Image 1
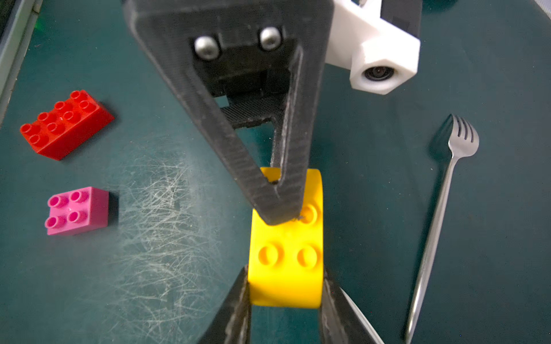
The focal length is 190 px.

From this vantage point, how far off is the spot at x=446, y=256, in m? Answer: 0.178 m
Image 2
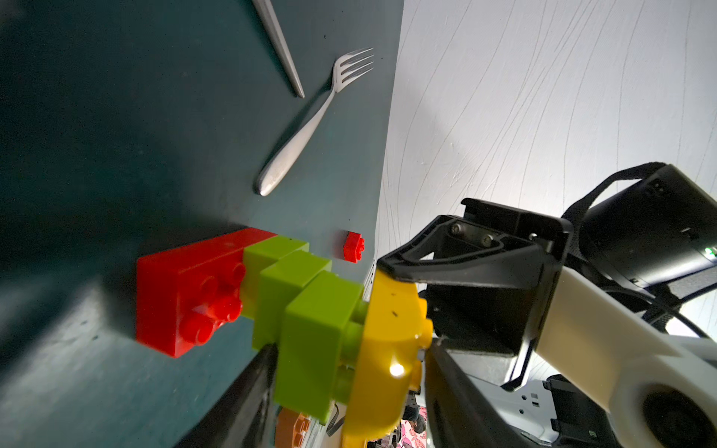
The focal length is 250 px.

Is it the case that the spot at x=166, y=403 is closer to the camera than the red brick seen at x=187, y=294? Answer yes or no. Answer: No
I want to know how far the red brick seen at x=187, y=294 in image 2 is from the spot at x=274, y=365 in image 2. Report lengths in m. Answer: 0.039 m
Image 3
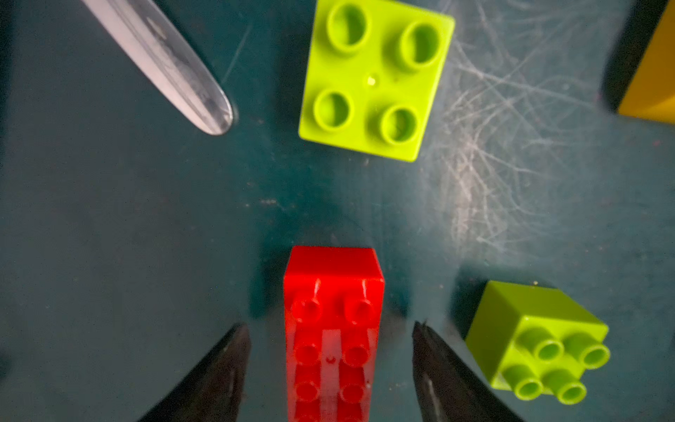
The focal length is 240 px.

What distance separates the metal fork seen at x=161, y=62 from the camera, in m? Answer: 0.071 m
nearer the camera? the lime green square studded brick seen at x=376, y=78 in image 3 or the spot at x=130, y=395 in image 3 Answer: The lime green square studded brick seen at x=376, y=78 in image 3
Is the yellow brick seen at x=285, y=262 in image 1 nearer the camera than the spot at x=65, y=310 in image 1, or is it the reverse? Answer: The yellow brick seen at x=285, y=262 in image 1
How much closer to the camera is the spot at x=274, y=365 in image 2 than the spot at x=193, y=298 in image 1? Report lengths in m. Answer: 0.080 m
